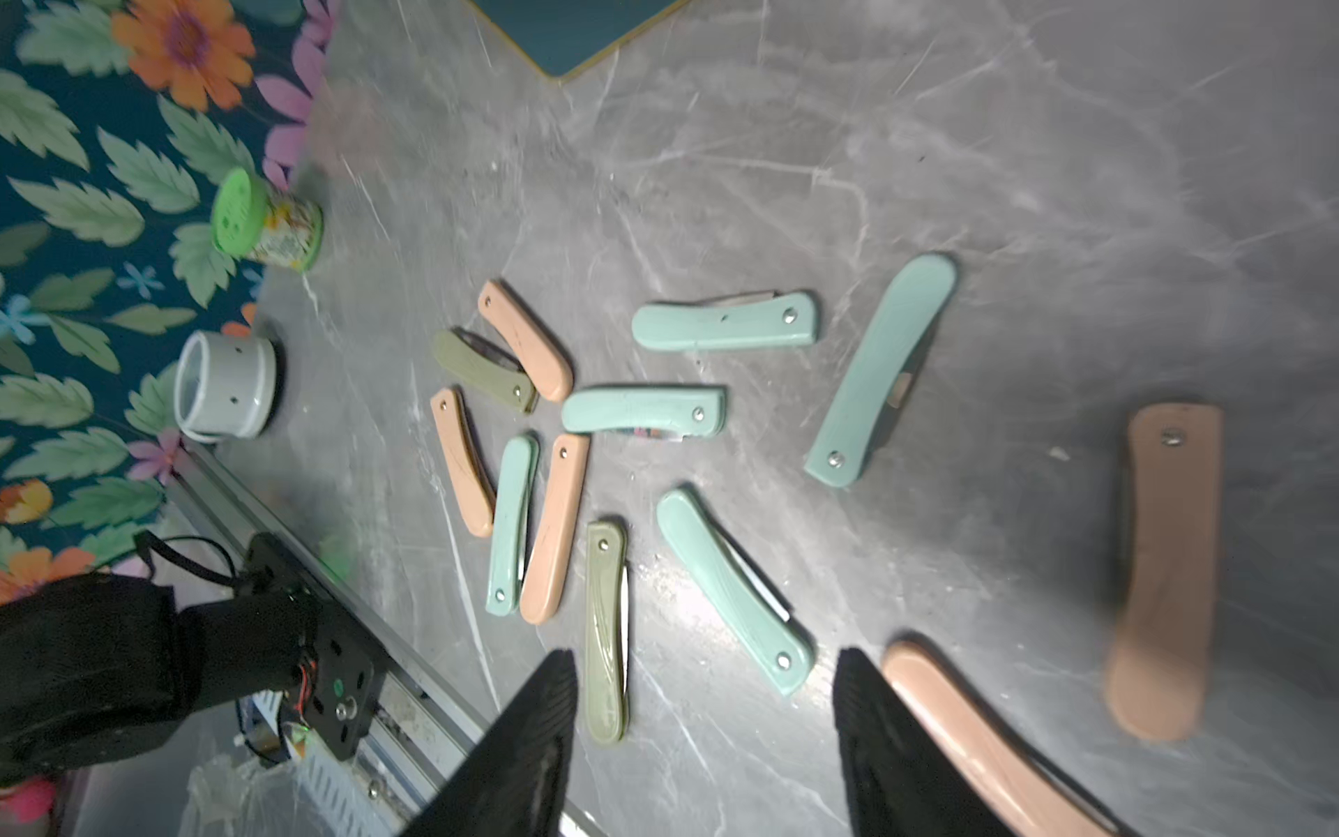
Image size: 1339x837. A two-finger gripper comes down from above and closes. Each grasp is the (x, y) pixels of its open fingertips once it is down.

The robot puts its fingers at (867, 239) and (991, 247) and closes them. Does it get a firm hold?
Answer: No

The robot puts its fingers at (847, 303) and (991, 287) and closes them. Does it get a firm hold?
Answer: Yes

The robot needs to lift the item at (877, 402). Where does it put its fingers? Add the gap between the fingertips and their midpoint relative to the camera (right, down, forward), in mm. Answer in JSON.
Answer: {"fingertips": [[840, 326], [959, 352]], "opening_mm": 47, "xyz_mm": [86, -27, 197]}

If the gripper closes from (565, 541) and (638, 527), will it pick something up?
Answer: No

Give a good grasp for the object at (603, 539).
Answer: [[576, 620], [643, 628]]

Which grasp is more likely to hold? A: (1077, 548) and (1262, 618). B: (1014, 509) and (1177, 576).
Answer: A

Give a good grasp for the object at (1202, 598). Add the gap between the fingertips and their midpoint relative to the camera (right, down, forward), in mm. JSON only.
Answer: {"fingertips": [[1084, 551], [1257, 585]], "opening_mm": 42, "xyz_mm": [154, 49, 152]}

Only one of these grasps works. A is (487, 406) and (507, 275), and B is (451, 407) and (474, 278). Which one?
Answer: A

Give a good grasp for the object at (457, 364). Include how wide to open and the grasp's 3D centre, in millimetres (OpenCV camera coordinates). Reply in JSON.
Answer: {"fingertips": [[485, 409], [529, 284]], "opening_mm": 80, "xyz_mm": [-117, -36, 299]}

